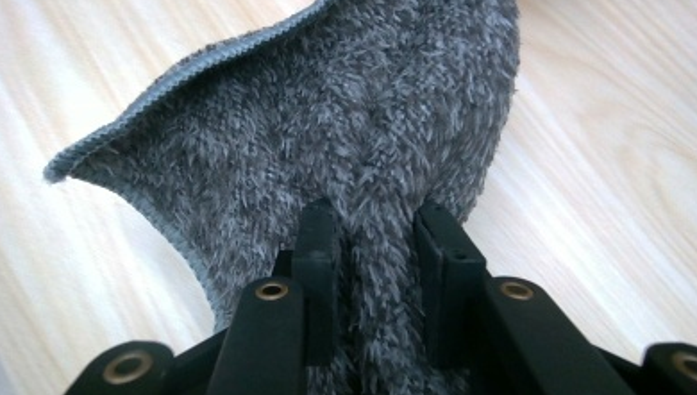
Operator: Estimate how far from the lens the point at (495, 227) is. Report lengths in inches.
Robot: 6.2
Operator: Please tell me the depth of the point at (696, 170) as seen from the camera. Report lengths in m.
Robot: 0.172
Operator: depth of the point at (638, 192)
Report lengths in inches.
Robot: 6.6
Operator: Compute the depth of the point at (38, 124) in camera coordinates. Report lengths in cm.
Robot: 15.5
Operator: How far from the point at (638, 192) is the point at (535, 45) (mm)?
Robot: 80
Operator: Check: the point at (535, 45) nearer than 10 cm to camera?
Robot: No
